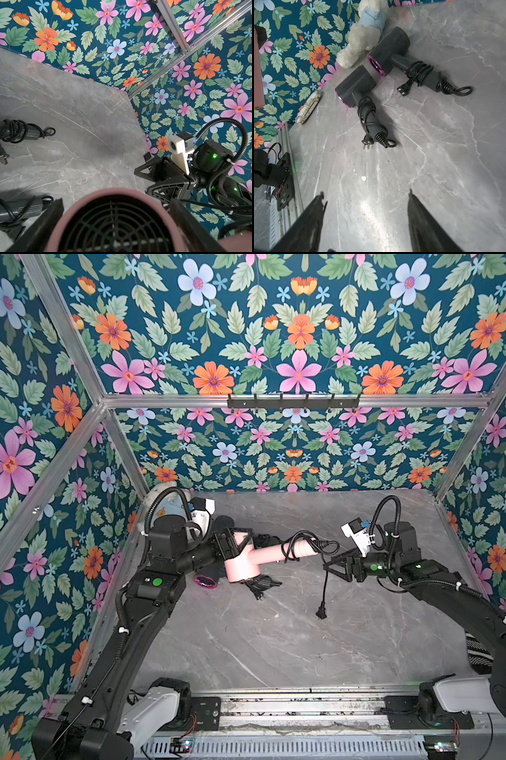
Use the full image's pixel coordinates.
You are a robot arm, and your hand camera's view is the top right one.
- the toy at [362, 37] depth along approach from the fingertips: 426 mm
